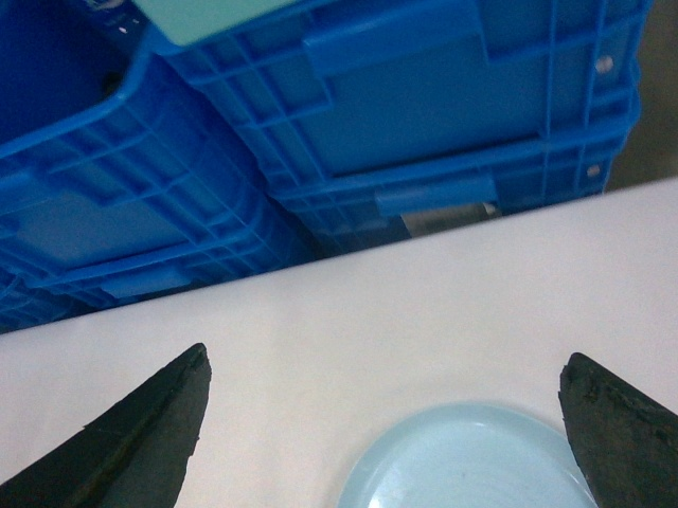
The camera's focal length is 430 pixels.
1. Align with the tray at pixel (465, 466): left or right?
Right.
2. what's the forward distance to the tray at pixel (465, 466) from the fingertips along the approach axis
Around 101 mm.
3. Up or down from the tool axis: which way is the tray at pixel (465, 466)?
Down.
